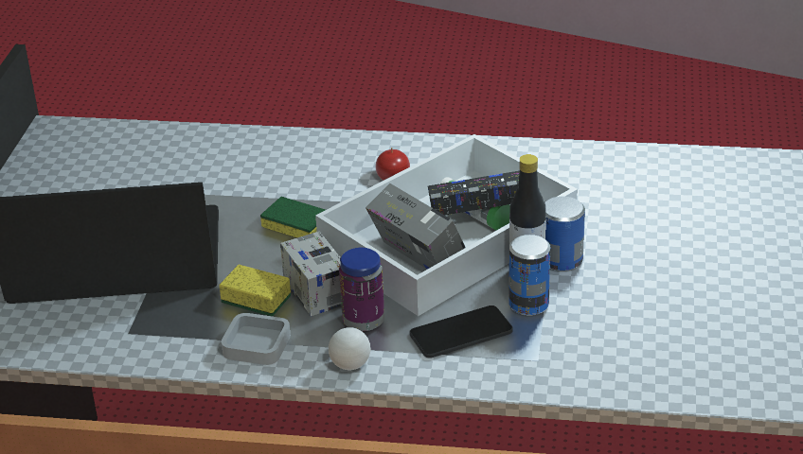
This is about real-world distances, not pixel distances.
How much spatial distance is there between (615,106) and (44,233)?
254.5cm

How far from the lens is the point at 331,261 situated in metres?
2.557

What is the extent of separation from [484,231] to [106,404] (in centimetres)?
131.4

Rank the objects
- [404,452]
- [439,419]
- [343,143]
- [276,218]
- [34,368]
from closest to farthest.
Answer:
[404,452] → [34,368] → [276,218] → [343,143] → [439,419]

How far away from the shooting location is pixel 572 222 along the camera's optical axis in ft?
8.474

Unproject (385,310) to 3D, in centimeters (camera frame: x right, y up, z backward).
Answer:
(-2.6, -13.9, -256.9)

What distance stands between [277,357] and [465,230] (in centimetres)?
46.3

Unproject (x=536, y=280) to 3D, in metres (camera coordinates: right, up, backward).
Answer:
(0.218, -0.086, -2.500)

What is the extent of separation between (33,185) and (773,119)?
2488mm

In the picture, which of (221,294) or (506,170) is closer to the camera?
(221,294)

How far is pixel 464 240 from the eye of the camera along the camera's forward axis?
107.14 inches

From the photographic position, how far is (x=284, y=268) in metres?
2.625

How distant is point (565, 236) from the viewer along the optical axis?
8.519ft

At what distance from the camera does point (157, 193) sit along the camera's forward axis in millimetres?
2489

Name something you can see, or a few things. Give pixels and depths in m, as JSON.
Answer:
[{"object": "laptop", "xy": [107, 242], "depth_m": 2.548}, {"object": "ball", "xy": [349, 348], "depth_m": 2.406}]

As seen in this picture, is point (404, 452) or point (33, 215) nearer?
point (404, 452)

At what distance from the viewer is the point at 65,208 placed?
8.180ft

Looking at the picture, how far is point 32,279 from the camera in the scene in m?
2.586
